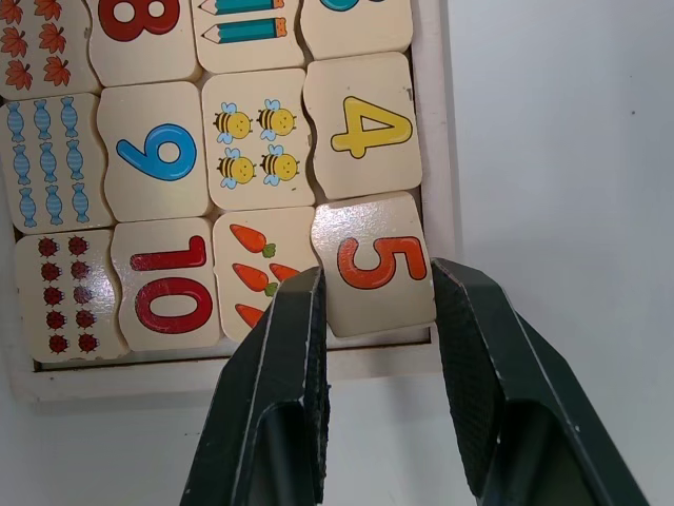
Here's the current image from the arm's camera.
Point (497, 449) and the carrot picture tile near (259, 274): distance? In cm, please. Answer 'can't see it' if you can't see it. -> 7.0cm
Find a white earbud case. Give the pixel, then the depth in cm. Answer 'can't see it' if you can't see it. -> can't see it
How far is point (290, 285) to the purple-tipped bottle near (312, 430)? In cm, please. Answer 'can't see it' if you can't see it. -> can't see it
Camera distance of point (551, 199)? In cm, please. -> 11.3cm
